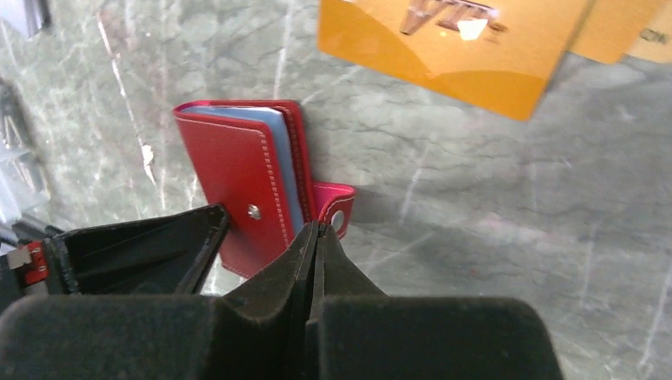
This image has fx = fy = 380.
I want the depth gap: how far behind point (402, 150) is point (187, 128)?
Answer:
0.035 m
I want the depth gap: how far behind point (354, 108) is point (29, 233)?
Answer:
0.313 m
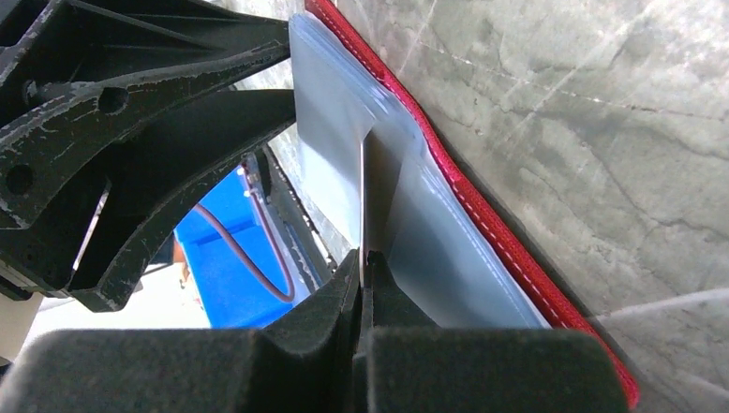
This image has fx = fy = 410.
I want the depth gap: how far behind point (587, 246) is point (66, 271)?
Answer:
0.064 m
